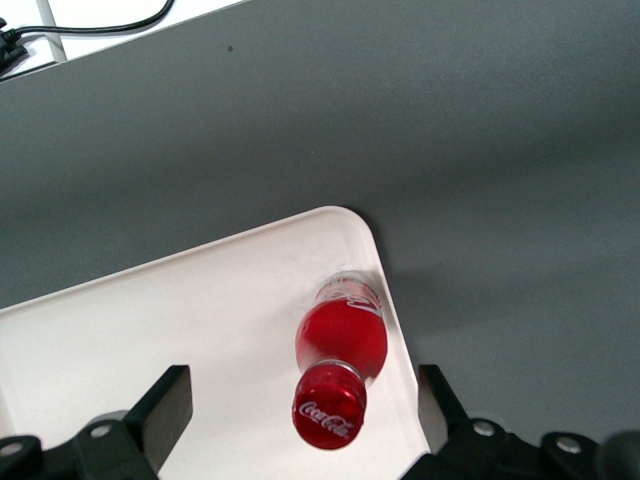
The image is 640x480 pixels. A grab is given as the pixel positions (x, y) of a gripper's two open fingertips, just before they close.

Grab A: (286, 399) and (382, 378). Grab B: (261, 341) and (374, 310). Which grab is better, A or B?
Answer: A

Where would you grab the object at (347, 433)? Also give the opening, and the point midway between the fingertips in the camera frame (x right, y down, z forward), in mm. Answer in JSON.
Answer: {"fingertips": [[278, 377], [386, 390]], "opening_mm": 52, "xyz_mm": [4, 68, 183]}

